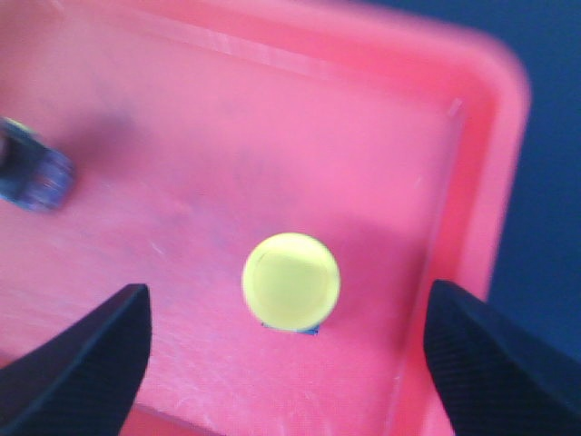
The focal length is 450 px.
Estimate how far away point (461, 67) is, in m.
0.27
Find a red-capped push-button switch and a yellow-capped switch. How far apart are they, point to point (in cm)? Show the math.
Red-capped push-button switch: at (31, 172), depth: about 23.6 cm
Yellow-capped switch: at (290, 281), depth: about 18.9 cm
Offset across the image: about 14.4 cm
Depth offset = 23.6 - 18.9 = 4.7 cm
Total distance = sqrt(offset across the image^2 + depth offset^2) = sqrt(14.4^2 + 4.7^2) = 15.1 cm
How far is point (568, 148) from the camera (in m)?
0.28
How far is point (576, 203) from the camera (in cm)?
27.3
